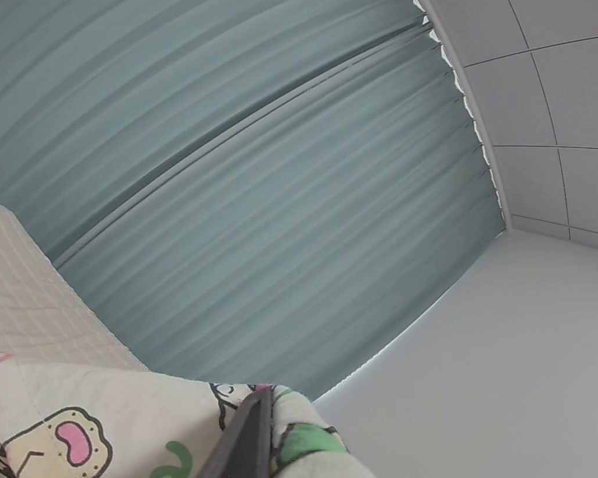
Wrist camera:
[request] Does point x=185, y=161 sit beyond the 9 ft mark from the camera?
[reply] No.
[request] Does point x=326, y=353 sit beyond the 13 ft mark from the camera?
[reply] No.
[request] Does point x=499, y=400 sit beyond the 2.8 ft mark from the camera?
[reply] Yes.
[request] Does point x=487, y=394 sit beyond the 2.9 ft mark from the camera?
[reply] Yes.
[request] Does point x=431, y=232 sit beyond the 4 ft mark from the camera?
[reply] Yes.
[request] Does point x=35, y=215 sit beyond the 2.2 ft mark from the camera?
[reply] Yes.
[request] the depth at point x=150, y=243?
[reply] About 4.5 ft.
